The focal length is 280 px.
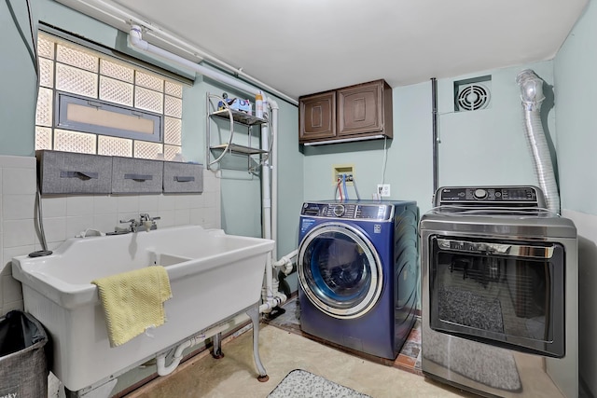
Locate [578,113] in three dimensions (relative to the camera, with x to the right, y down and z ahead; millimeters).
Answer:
(1666, -510, 1664)

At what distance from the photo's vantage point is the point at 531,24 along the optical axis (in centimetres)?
170

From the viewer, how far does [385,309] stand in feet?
6.17

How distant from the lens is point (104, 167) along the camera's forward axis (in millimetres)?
1502

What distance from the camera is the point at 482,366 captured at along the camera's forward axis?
5.08 ft

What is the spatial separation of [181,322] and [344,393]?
3.44 ft

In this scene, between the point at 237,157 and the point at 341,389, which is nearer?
the point at 341,389

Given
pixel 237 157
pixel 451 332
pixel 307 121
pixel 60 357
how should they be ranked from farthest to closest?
pixel 307 121
pixel 237 157
pixel 451 332
pixel 60 357

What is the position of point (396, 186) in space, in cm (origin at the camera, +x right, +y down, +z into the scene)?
(97, -12, 275)

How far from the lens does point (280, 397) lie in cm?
159

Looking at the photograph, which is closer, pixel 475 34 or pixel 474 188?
pixel 475 34

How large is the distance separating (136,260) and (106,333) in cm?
62

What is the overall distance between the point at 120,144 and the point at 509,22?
2.53m

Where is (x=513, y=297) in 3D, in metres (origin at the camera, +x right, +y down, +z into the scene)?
(1.17, 0.54, 1.52)

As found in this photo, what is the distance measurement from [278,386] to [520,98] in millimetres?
2751

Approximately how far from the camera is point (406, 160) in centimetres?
270

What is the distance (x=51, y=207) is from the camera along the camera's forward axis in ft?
4.39

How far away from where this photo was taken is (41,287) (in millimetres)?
1007

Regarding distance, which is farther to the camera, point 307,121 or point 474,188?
point 307,121

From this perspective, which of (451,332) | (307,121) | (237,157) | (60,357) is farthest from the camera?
(307,121)

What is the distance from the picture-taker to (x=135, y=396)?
1591mm

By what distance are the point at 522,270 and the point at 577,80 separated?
1.20 metres

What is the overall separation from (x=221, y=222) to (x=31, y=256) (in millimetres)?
1203
